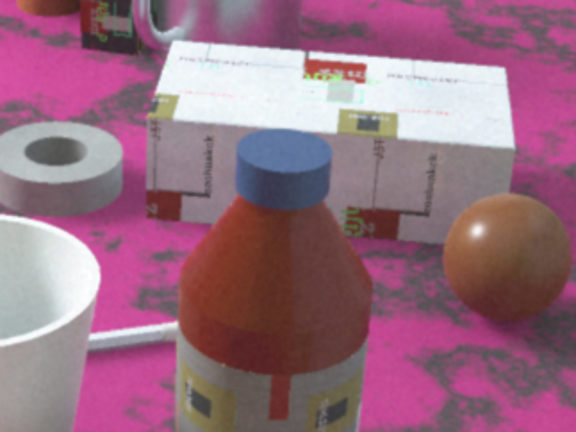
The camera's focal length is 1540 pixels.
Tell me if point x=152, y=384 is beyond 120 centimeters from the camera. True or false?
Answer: false
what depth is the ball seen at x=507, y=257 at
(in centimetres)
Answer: 65.7 centimeters
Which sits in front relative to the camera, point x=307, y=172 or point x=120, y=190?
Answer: point x=307, y=172
